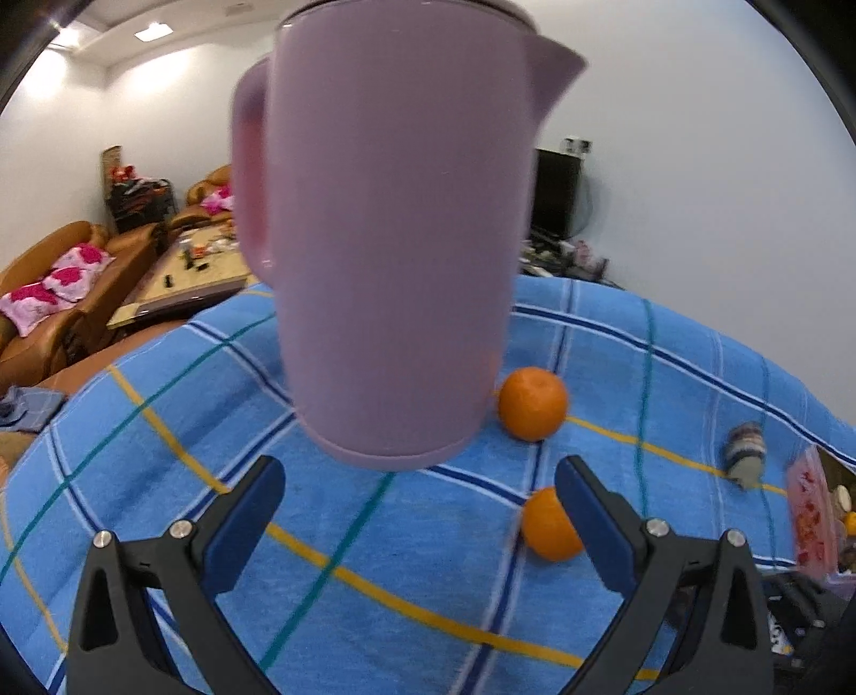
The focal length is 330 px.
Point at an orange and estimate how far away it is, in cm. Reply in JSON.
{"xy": [533, 396], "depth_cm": 18.2}
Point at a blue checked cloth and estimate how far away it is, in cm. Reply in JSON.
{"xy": [438, 599], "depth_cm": 11.8}
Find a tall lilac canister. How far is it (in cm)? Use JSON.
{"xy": [384, 131], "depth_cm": 8.3}
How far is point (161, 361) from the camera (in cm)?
18.4
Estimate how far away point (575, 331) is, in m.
0.235
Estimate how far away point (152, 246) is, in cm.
202.0
